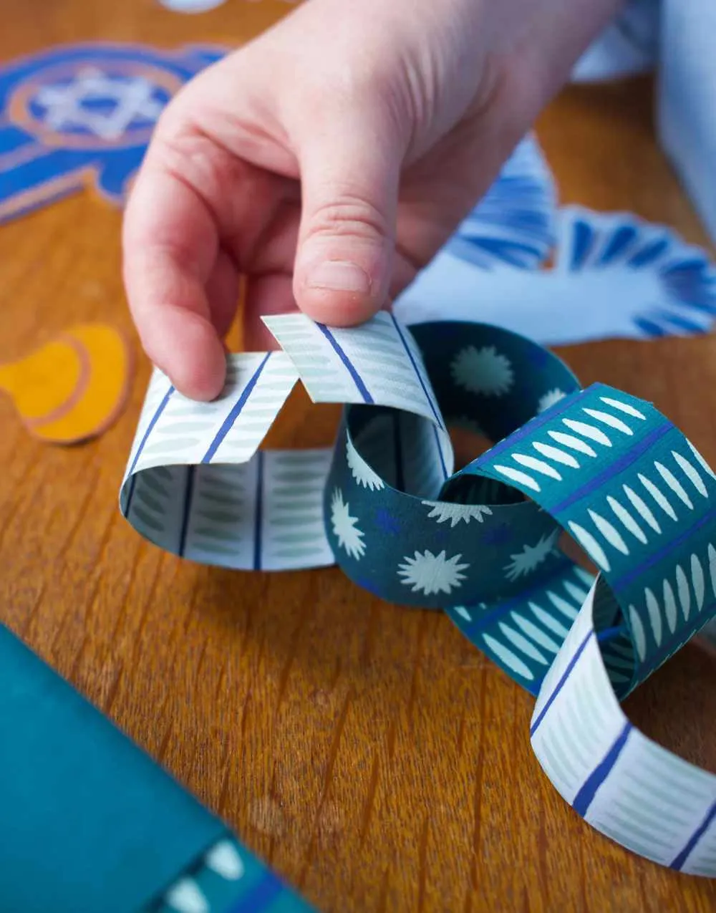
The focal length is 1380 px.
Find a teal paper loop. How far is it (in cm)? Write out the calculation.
Position in the image: (417, 475)
Endpoints: (400, 604), (499, 329)
Apparent size = √((499 − 400)² + (604 − 329)²) = 292 px
Real size ≈ 7.0 cm
Depth = focal length × real size ÷ apparent size = 1380 × 7.0 ÷ 292 = 33.1 cm
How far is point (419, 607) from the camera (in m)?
0.330
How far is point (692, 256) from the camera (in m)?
0.431
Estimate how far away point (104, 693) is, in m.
0.309
